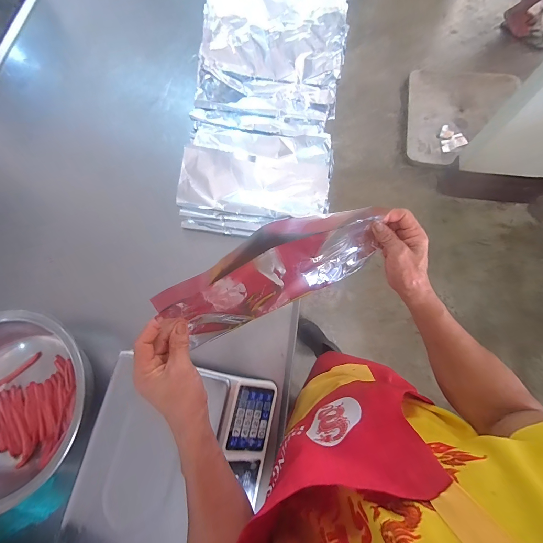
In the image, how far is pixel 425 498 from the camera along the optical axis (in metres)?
0.204

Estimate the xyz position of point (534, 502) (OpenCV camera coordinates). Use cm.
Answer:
(16.5, 14.5, 17.0)

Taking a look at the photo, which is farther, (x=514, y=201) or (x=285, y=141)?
(x=514, y=201)

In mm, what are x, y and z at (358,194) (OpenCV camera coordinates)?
(506, -450, 1582)

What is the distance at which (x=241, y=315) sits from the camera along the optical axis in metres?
0.434

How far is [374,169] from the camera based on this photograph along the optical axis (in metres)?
1.633

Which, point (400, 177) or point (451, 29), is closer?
point (400, 177)

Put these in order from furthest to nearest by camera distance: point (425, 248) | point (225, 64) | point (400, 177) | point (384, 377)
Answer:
point (400, 177) → point (225, 64) → point (384, 377) → point (425, 248)

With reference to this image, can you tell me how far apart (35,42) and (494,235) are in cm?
225.6

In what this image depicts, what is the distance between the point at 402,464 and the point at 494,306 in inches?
62.83

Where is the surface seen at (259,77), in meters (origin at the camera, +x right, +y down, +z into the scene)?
(-0.032, -0.506, 0.709)

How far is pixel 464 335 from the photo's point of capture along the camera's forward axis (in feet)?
1.274

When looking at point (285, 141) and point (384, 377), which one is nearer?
point (384, 377)

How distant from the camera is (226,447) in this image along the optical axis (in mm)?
491

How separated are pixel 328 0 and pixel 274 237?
722 millimetres

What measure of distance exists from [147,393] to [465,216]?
1.845 metres

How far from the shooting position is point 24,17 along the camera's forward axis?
3.150ft

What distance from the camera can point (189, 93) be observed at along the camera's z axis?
83.9 cm

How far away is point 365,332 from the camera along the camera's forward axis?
1.436 m

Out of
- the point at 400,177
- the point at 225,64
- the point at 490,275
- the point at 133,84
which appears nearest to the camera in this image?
the point at 225,64

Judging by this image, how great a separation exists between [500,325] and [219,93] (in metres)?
1.685

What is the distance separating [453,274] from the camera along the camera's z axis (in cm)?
148.3

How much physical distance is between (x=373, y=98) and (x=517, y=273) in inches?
52.15
